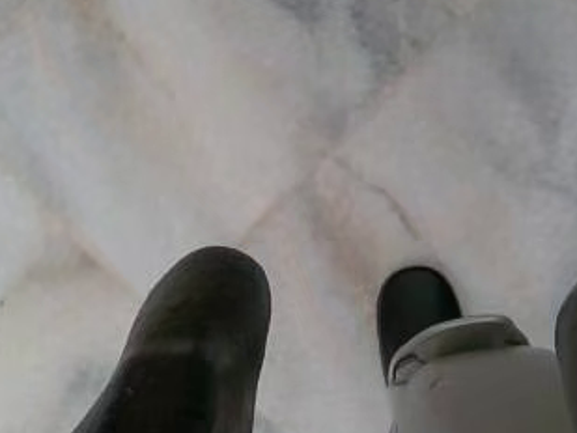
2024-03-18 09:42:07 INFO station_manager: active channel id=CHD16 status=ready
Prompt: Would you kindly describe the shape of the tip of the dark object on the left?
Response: The tip of the dark object on the left is smoothly rounded.

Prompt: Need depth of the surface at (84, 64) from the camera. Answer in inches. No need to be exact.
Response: 25

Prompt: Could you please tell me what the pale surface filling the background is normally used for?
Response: Most likely walking on

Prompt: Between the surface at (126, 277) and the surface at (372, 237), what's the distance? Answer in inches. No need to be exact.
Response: 8

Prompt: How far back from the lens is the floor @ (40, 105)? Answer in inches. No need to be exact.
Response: 25

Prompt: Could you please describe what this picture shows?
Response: The picture shows a pale, marble-like surface with faint pinkish and grey veins, with two dark, round-tipped objects reaching in from the bottom, a light grey piece in front of the right one, and another dark shape at the right edge.

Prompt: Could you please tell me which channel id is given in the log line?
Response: The channel id in the log line is CHD16.

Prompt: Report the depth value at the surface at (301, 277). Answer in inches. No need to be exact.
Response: 24

